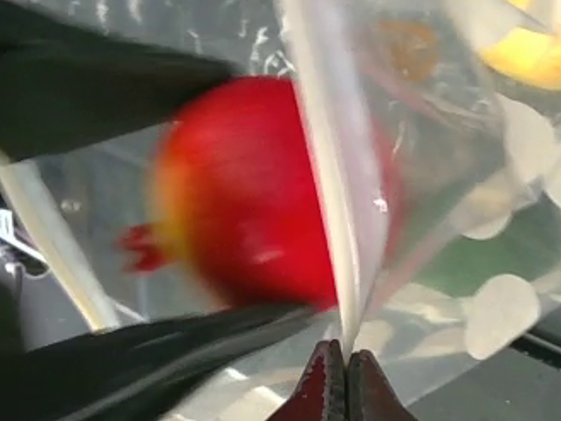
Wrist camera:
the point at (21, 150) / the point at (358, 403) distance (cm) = 14.2
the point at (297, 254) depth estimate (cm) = 17.5
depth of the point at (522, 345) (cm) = 36.1
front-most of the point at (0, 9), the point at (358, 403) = point at (358, 403)
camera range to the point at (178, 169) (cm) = 18.7
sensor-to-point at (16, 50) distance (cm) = 16.8
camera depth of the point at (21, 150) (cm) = 20.6
